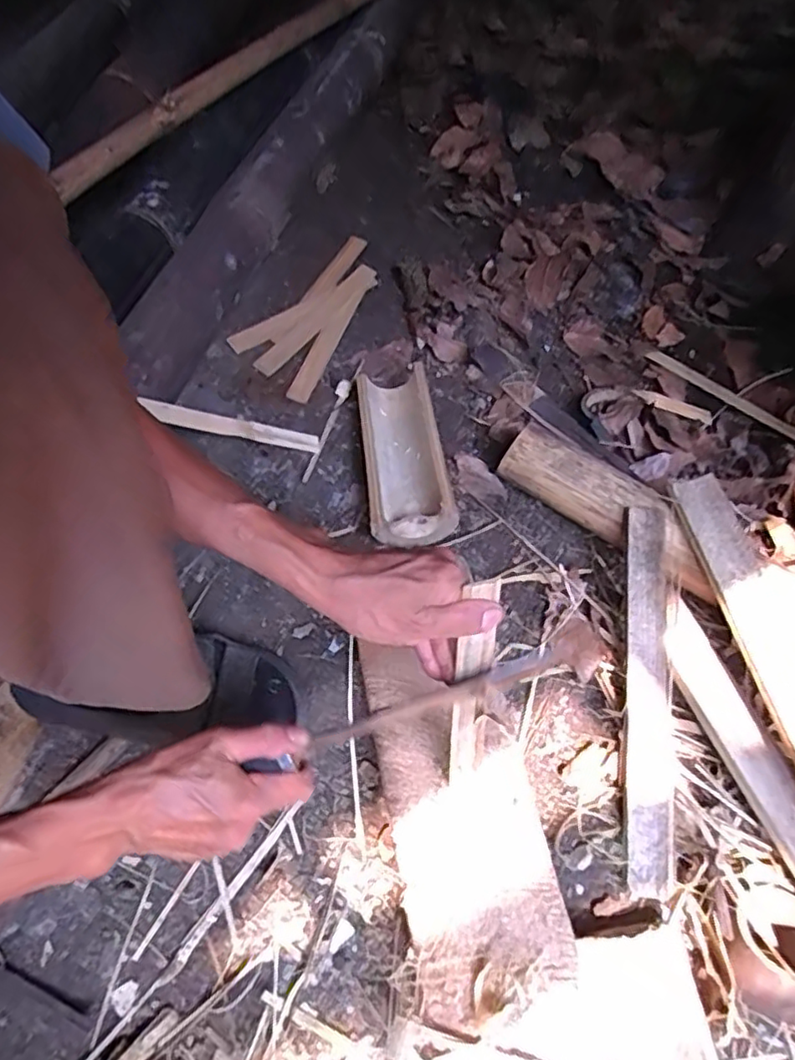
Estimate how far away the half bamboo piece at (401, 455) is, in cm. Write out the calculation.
Opposite edges: (362, 373), (396, 547)
Physical size ≈ 20.0 cm
Size in the image = sqrt((396 - 362)^2 + (547 - 373)^2) = 177 px
Focal length ≈ 640 px
Depth = focal length * physical size / size in the image = 640 * 20.0 / 177 = 72.3 cm
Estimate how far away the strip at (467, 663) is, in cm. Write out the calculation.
Opposite edges: (481, 581), (464, 774)
Physical size ≈ 13.9 cm
Size in the image = sqrt((481 - 464)^2 + (774 - 581)^2) = 194 px
Depth = focal length * physical size / size in the image = 640 * 13.9 / 194 = 45.9 cm
